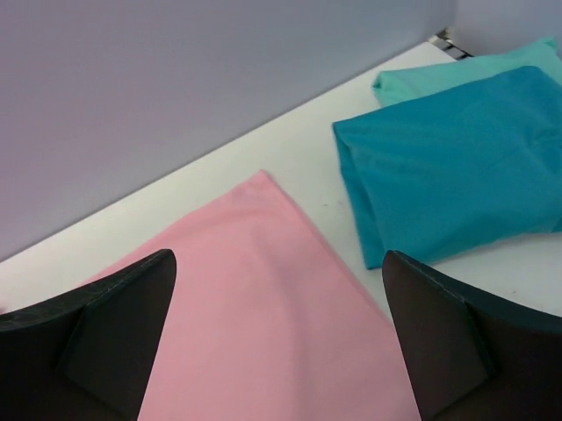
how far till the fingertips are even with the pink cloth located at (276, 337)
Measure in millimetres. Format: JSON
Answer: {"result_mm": 40}
